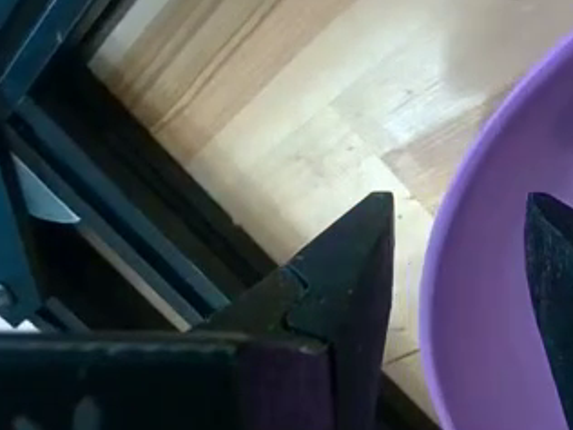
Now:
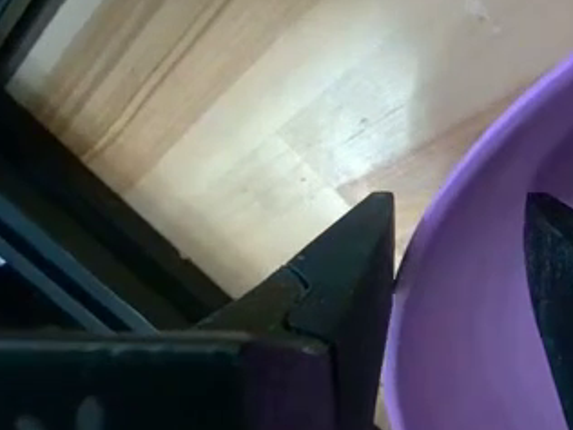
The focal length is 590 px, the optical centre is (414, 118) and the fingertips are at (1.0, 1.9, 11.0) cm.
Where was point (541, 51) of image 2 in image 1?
[561, 26]
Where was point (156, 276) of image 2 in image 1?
[214, 239]
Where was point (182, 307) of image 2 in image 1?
[234, 269]
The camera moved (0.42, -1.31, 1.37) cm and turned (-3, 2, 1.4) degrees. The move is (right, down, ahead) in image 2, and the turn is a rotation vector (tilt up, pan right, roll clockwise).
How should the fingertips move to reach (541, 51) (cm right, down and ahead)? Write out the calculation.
Same point in image 1: (561, 26)
Lens distortion: small
Corrected for the turn = (561, 26) rotated by (3, -2, -1.4) degrees = (538, -8)
Parallax in y = -8 - 51 = -59 px
Pixels from centre = -8 - 118 = -126 px
Depth = (focal length * move down - pixels from centre * move ahead) / parallax = (590 * (-1.31) - (-126) * 1.37) / (-59) = (-772.9 - (-172.62)) / (-59) = -600.28 / (-59) = 10.2 cm
Right of the camera = (x - centre x) * depth / focal length = (541 - 414) * 10.2 / 590 = 2.2 cm
Down from the camera = (y - centre y) * depth / focal length = (51 - 118) * 10.2 / 590 = -1.2 cm
From the fingertips = (right, down, depth) - fingertips = (2.2, -1.2, 10.2) - (1.0, 1.9, 11.0) = (1.2, -3.1, -0.8) cm
Between the fingers? no
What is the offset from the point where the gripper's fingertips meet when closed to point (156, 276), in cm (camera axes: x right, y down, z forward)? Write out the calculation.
Same point in image 1: (214, 239)
Lens distortion: small
Corrected for the turn = (214, 239) rotated by (3, -2, -1.4) degrees = (195, 214)
Parallax in y = 214 - 276 = -62 px
Pixels from centre = 214 - 118 = 96 px
Depth = (focal length * move down - pixels from centre * move ahead) / parallax = (590 * (-1.31) - 96 * 1.37) / (-62) = (-772.9 - 131.52) / (-62) = -904.42 / (-62) = 14.6 cm
Right of the camera = (x - centre x) * depth / focal length = (156 - 414) * 14.6 / 590 = -6.4 cm
Down from the camera = (y - centre y) * depth / focal length = (276 - 118) * 14.6 / 590 = 3.9 cm
From the fingertips = (right, down, depth) - fingertips = (-6.4, 3.9, 14.6) - (1.0, 1.9, 11.0) = (-7.4, 2.0, 3.6) cm
Between the fingers? no
